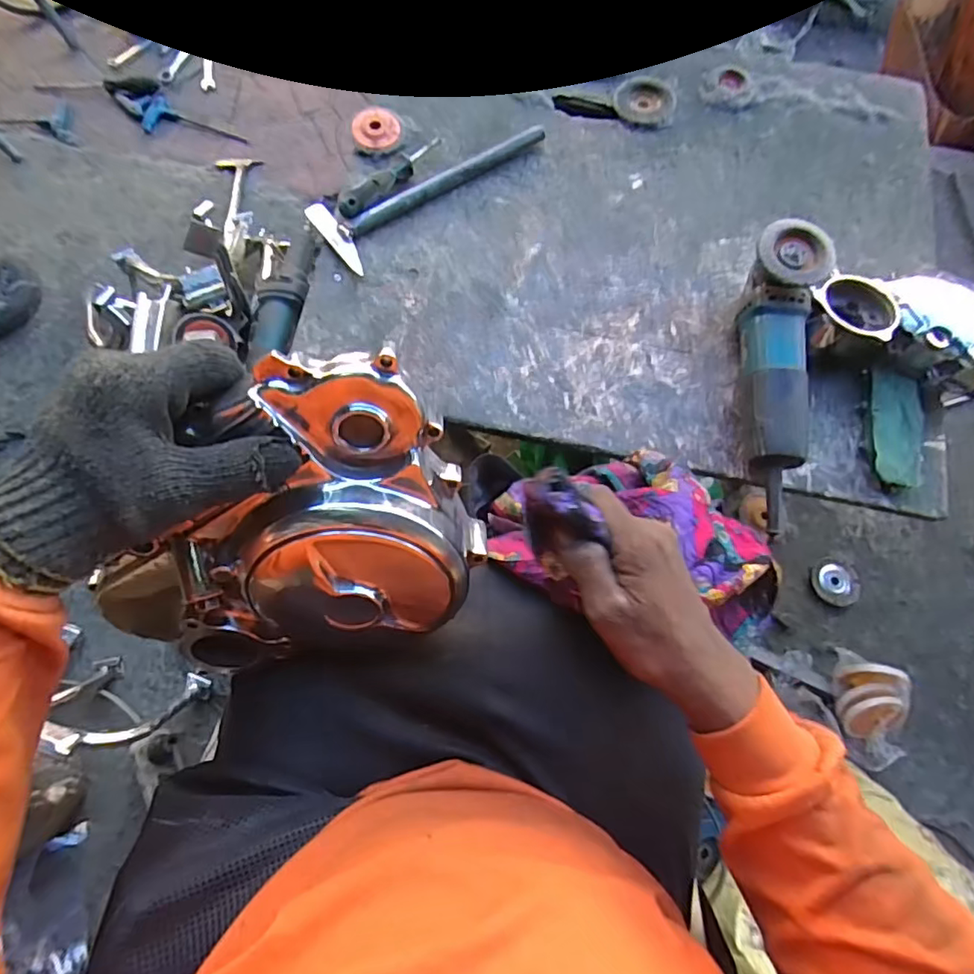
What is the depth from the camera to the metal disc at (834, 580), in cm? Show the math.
Opposite edges: (809, 583), (860, 583)
Physical size across the view ≈ 8.9 cm
Size in the image = 860 - 809 = 51 px
Focal length ≈ 560 px
Depth = focal length * physical size / size in the image = 560 * 8.9 / 51 = 97.7 cm
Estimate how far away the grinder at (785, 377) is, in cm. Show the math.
Opposite edges: (815, 224), (771, 537)
Physical size across the view ≈ 34.2 cm
Size in the image = sqrt((815 - 771)^2 + (537 - 224)^2) = 316 px
Depth = focal length * physical size / size in the image = 560 * 34.2 / 316 = 60.6 cm
